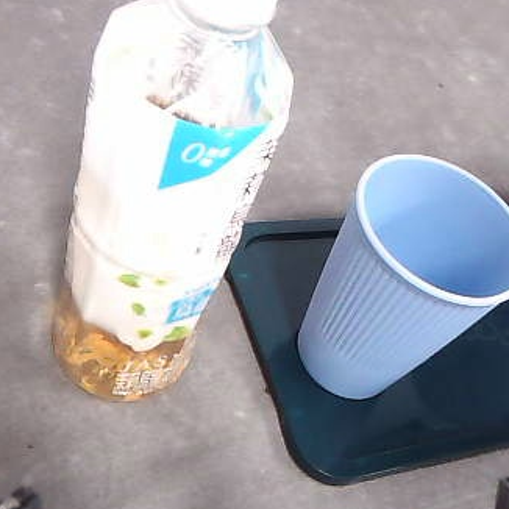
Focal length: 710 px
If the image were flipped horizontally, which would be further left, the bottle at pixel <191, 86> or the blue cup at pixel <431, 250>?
the blue cup
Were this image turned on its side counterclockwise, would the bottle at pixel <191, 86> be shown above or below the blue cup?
below
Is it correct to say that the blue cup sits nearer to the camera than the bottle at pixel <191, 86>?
no
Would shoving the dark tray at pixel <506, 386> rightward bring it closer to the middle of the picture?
no
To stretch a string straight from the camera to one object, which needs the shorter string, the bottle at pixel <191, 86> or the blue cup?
the bottle
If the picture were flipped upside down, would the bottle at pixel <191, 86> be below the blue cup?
yes
